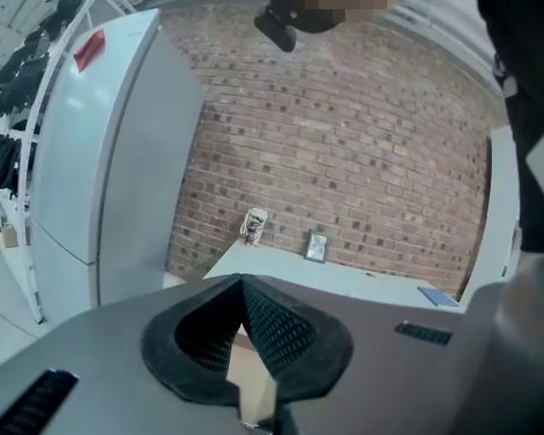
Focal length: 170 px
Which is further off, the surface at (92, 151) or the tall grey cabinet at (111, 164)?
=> tall grey cabinet at (111, 164)
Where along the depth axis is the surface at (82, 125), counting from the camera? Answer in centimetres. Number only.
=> 27.2
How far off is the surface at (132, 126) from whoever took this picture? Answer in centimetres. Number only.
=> 37.8
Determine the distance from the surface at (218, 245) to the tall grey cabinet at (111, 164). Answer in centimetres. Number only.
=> 68.3
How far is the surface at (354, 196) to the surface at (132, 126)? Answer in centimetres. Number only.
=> 102.1
